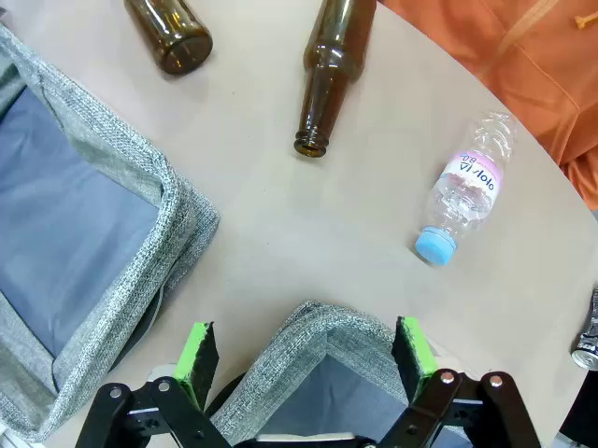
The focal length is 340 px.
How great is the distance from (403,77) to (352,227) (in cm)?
17.2

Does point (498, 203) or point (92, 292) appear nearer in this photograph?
point (92, 292)

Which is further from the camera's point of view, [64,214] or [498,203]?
[498,203]

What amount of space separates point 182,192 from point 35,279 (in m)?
0.192

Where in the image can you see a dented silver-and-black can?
[589, 339]

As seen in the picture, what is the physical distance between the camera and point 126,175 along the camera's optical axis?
226 mm

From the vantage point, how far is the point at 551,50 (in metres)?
0.249

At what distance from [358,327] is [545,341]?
27.6 centimetres

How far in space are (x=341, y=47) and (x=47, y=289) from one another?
32.7 centimetres

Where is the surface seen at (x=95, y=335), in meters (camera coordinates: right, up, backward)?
(-0.107, -0.055, -0.148)

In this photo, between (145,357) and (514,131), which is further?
(514,131)

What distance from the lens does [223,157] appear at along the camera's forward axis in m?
0.273

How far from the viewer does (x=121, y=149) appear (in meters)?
0.161

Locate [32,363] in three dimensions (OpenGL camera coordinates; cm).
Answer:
(-22.8, -11.3, -20.6)

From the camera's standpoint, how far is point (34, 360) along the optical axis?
208mm

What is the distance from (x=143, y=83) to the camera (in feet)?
0.893

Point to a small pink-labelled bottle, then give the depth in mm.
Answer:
[464,198], 267 mm

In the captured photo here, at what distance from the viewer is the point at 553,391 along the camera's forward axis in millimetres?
287

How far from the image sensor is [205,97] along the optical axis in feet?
0.914
